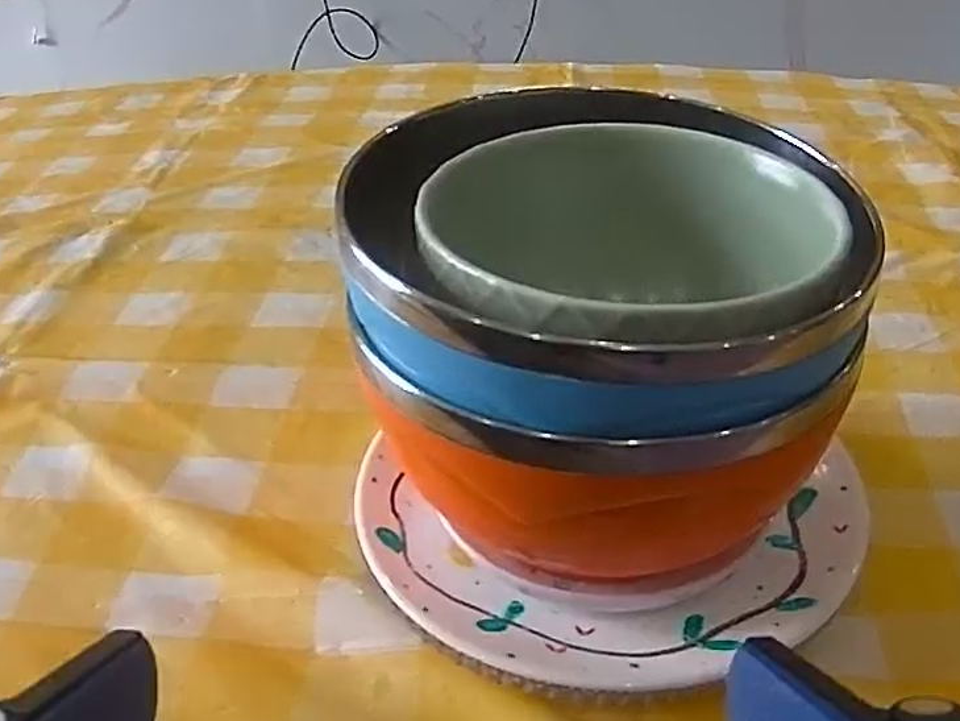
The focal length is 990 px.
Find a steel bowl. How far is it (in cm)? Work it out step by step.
Position in the image: (377, 191)
Edges: (335, 208), (883, 261)
Size in the image = sqrt((883 - 335)**2 + (261 - 208)**2) = 551 px
Real size ~ 11.8 cm
Distance = focal length * real size / size in the image = 990 * 11.8 / 551 = 21.2 cm
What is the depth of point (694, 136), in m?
0.242
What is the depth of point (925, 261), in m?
0.416
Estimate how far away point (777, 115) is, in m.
0.570
